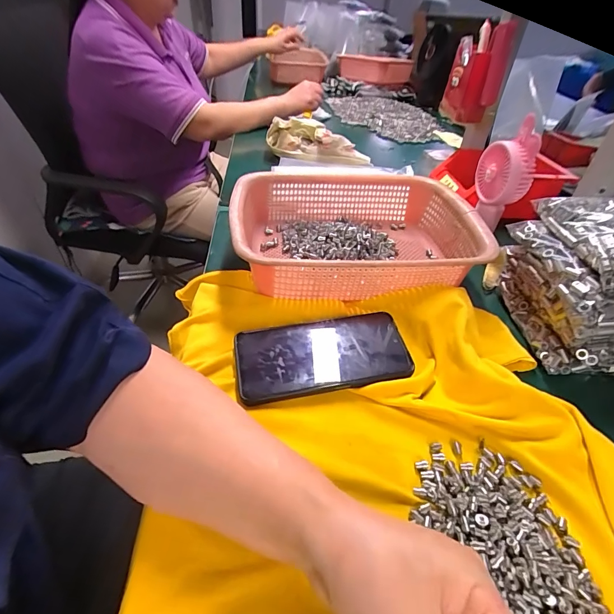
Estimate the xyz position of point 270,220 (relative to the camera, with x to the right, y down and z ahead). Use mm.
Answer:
(-53, -126, 536)

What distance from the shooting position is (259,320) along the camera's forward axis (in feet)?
1.281

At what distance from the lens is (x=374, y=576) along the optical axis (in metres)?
0.169

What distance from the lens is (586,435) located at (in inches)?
12.22

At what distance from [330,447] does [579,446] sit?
0.205 meters

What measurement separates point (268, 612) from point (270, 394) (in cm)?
14.7

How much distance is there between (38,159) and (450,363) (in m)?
1.283

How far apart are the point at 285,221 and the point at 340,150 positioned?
0.905ft

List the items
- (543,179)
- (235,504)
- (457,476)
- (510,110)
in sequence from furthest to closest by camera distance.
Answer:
(510,110) > (543,179) > (457,476) > (235,504)

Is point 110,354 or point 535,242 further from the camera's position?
point 535,242

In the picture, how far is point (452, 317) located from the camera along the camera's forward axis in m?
0.363

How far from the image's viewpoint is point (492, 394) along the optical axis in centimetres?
32.2

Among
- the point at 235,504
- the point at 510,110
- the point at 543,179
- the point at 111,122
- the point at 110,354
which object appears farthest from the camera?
the point at 111,122

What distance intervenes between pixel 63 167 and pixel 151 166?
0.657ft

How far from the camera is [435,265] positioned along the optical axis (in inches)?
14.97

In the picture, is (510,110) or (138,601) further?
(510,110)

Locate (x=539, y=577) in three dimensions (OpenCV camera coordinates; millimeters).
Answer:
(148, 172, 235)

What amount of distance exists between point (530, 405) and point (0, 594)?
14.41 inches

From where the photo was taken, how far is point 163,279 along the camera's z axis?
4.783 feet

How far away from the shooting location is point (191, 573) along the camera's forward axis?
23.1 centimetres

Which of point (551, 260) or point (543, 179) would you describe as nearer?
point (551, 260)

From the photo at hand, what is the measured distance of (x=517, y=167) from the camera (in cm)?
43.5

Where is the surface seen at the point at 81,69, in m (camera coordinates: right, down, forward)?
(-0.493, -0.520, 0.808)
